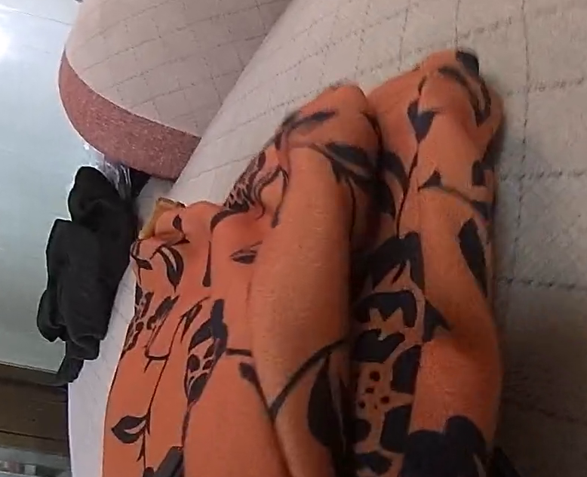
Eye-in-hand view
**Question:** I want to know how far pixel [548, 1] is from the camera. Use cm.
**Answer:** 13.6 centimetres.

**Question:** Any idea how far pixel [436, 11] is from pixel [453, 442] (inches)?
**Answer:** 7.4 inches.

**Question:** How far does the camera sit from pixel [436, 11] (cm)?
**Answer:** 19.1 centimetres.

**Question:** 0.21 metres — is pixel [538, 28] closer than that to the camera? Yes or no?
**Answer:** Yes.

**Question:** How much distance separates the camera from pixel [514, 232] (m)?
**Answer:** 0.128 metres.

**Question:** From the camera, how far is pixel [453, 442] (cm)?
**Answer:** 7.6 centimetres.

